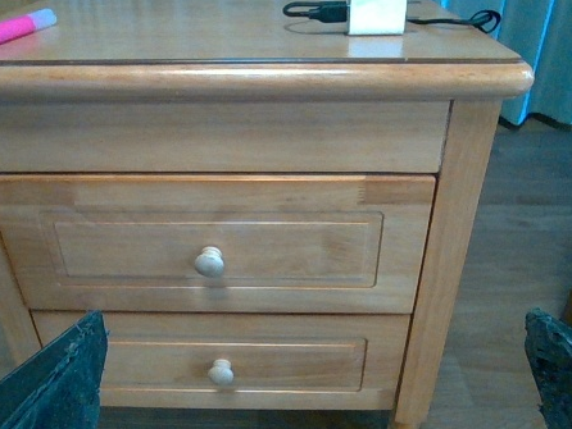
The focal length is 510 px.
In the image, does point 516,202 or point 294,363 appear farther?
point 516,202

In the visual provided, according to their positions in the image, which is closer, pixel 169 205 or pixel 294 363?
pixel 169 205

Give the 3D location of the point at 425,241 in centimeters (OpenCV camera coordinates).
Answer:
(12.2, 2.4, 45.4)

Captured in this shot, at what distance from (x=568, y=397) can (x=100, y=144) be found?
1.219 ft

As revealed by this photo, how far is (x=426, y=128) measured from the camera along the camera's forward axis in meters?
0.392

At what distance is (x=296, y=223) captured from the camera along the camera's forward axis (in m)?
0.434

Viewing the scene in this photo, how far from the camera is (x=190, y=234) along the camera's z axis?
43.7 centimetres

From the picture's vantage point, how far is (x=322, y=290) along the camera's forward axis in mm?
474

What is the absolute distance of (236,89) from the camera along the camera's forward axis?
0.362 metres

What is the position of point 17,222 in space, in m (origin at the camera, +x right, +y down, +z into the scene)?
(-0.232, 0.007, 0.430)

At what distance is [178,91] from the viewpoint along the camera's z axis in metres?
0.361

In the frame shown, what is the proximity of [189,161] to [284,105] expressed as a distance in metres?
0.089

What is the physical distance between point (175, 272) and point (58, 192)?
12.2 cm

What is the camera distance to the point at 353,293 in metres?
0.477

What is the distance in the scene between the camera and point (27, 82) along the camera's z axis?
1.167ft

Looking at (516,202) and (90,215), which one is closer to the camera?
(90,215)

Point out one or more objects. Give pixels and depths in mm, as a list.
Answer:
- white adapter (376, 7): 423 mm

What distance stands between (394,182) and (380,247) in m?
0.066
